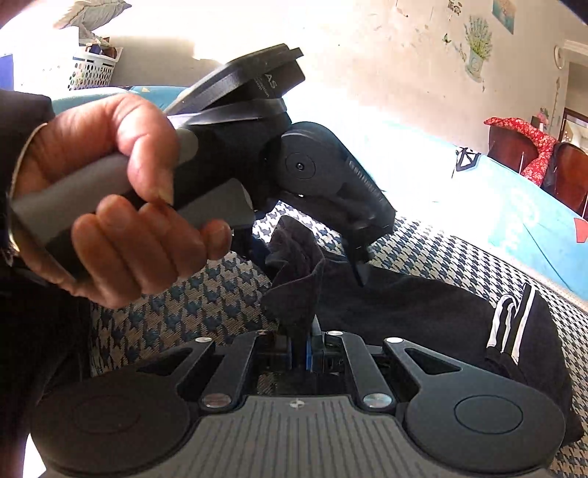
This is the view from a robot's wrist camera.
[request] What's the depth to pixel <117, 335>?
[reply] 0.143 m
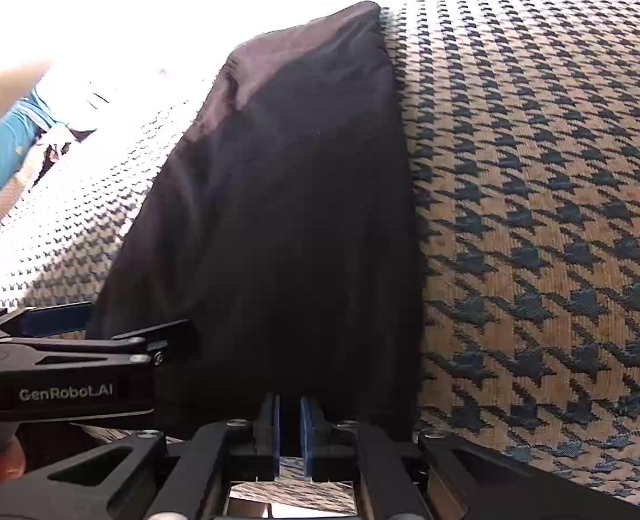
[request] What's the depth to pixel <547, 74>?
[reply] 0.241 m
